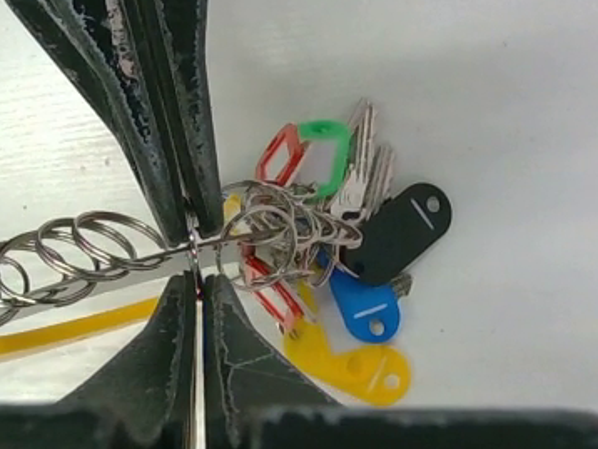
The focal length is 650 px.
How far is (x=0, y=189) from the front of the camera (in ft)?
0.816

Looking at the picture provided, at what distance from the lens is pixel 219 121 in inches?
9.96

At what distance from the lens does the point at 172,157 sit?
0.404ft

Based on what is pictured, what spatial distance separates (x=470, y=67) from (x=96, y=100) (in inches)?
6.54

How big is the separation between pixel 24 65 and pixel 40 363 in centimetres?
12.0

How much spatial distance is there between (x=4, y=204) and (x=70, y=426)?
0.242 meters

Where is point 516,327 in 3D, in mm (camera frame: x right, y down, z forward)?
(78, 38, 250)

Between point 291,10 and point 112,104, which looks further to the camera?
point 291,10

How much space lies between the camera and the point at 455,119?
0.838 ft

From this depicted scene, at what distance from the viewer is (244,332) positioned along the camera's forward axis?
0.346 ft

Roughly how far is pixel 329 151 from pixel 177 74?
141mm

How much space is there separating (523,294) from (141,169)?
17.3 centimetres

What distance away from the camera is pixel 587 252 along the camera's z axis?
253 mm

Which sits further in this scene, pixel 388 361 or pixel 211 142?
pixel 388 361

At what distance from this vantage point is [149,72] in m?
0.116

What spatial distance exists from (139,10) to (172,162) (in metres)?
0.029

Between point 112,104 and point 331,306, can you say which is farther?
point 331,306

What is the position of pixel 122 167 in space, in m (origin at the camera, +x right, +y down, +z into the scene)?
(-0.070, -0.022, 0.251)

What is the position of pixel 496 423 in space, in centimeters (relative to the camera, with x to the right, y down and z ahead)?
(1.0, 1.0, 3.5)

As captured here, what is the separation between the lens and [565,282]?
252mm

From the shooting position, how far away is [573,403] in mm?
248
